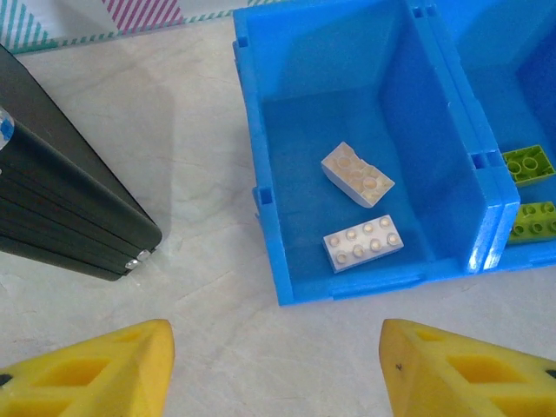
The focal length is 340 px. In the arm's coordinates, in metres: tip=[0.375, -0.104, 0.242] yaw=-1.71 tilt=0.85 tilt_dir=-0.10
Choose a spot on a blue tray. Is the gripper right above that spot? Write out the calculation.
Blue tray: pixel (366, 74)
Spot straight below the gripper: (285, 348)
Error right in the image: about 0.092 m
Error up in the image: about 0.269 m
Image right, in the arm's axes = (cos(yaw), sin(yaw)) = (cos(-1.71), sin(-1.71)) = (-0.139, -0.990)
Image up, in the arm's axes = (-sin(yaw), cos(yaw)) = (0.990, -0.139)
Move = error right * image right + error up * image up = 0.092 * (-0.139, -0.990) + 0.269 * (0.990, -0.139) = (0.254, -0.128) m
Goal = tip + move = (0.375, -0.104) + (0.254, -0.128) = (0.629, -0.232) m
Distance to move = sqrt(0.254^2 + (-0.128)^2) = 0.284 m
Lined up (within 0.02 m)? 0.284 >= 0.02, so no
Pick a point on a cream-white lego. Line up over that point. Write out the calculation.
Cream-white lego: pixel (358, 178)
Spot straight below the gripper: (285, 348)
Error right in the image: about 0.071 m
Error up in the image: about 0.145 m
Image right, in the arm's axes = (cos(yaw), sin(yaw)) = (cos(-1.71), sin(-1.71)) = (-0.139, -0.990)
Image up, in the arm's axes = (-sin(yaw), cos(yaw)) = (0.990, -0.139)
Move = error right * image right + error up * image up = 0.071 * (-0.139, -0.990) + 0.145 * (0.990, -0.139) = (0.134, -0.090) m
Goal = tip + move = (0.375, -0.104) + (0.134, -0.090) = (0.509, -0.194) m
Distance to move = sqrt(0.134^2 + (-0.090)^2) = 0.161 m
Lined up before moving (within 0.02 m)? 0.161 >= 0.02, so no
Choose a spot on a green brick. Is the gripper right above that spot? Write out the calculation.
Green brick: pixel (530, 167)
Spot straight below the gripper: (285, 348)
Error right in the image: about 0.236 m
Error up in the image: about 0.157 m
Image right, in the arm's axes = (cos(yaw), sin(yaw)) = (cos(-1.71), sin(-1.71)) = (-0.139, -0.990)
Image up, in the arm's axes = (-sin(yaw), cos(yaw)) = (0.990, -0.139)
Move = error right * image right + error up * image up = 0.236 * (-0.139, -0.990) + 0.157 * (0.990, -0.139) = (0.123, -0.255) m
Goal = tip + move = (0.375, -0.104) + (0.123, -0.255) = (0.498, -0.359) m
Distance to move = sqrt(0.123^2 + (-0.255)^2) = 0.283 m
Lined up (within 0.02 m)? 0.283 >= 0.02, so no
